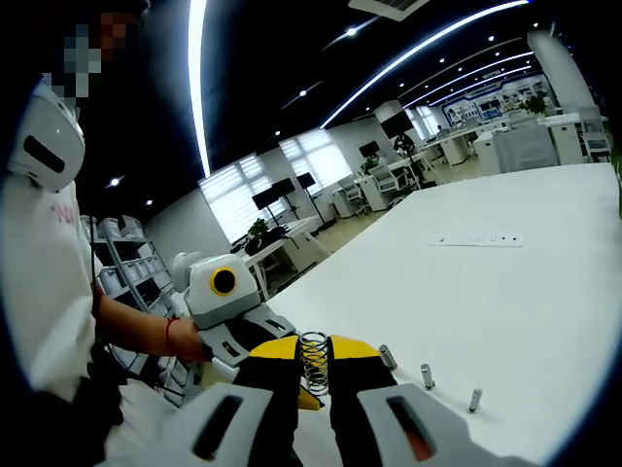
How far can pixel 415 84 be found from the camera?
4.120 meters

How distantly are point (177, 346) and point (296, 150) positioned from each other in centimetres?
554.8

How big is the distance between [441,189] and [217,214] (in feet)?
14.752

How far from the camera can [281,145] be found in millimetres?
4948

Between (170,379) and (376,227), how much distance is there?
2060mm

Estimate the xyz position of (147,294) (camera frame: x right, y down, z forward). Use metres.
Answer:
(-2.203, 0.701, 1.952)

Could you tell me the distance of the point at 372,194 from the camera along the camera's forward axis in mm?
3925

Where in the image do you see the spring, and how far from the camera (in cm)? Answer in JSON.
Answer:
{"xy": [313, 357], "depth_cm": 10.0}

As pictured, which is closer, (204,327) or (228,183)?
(204,327)

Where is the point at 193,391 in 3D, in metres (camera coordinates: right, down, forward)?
(-0.197, 0.245, 0.220)

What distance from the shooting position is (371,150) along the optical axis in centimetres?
572.2

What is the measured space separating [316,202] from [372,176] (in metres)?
1.888

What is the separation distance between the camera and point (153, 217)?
3.683m

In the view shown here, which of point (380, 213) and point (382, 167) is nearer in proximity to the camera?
point (382, 167)

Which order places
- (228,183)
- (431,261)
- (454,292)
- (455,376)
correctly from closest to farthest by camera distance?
(455,376) < (454,292) < (431,261) < (228,183)

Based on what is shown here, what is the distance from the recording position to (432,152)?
216.76 inches

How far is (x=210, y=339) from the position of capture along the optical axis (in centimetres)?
15.9

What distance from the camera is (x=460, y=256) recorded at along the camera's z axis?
419 mm
